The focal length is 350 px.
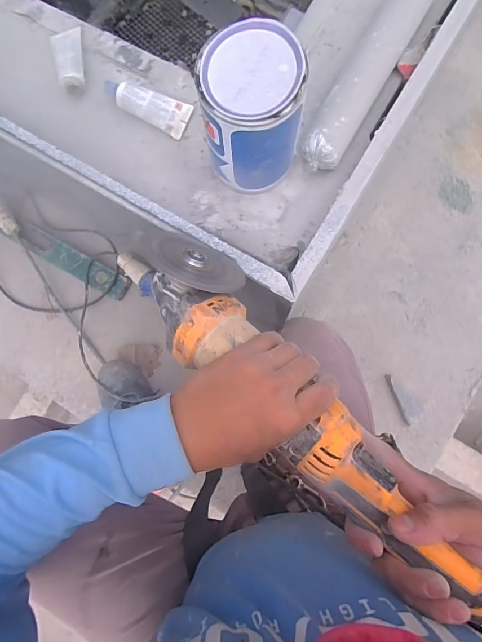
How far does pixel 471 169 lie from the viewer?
2.739 feet

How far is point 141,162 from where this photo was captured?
457 mm

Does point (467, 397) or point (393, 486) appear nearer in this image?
point (393, 486)

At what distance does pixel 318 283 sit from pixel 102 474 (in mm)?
674

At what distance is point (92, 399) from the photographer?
2.726ft

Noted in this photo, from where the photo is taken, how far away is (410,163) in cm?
84.3

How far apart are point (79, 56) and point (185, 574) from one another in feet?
2.16

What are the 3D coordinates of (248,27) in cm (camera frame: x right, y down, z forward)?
(0.7, -26.5, 32.2)

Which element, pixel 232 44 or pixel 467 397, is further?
pixel 467 397

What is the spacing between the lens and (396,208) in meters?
0.84

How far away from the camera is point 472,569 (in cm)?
22.9

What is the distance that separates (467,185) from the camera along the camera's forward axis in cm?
82.7

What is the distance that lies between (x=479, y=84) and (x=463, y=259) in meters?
0.45

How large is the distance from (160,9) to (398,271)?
73.50 inches

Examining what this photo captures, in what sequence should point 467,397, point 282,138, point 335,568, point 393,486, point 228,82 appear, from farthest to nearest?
point 467,397 → point 282,138 → point 228,82 → point 335,568 → point 393,486

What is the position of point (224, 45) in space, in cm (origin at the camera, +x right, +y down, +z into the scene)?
(-1.5, -24.9, 32.1)

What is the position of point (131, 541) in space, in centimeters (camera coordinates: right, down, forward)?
(-11.9, 23.8, 37.4)

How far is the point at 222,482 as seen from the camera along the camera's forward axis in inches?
30.27

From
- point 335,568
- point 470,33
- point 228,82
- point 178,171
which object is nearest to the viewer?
point 335,568

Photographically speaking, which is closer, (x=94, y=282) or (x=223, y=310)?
(x=223, y=310)

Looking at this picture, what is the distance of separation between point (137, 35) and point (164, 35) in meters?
0.13

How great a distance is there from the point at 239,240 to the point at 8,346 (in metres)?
0.73

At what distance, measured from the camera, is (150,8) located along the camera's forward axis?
5.768 ft
